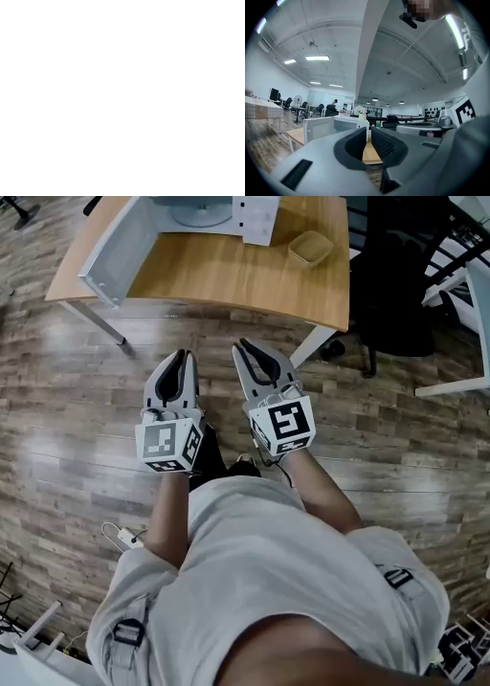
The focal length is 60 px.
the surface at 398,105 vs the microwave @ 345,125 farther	The surface at 398,105
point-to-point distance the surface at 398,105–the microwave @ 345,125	5.5m
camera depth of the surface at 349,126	0.8m
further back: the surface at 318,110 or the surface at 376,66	The surface at 318,110
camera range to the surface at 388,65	2.1m
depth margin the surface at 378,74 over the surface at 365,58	1.6m
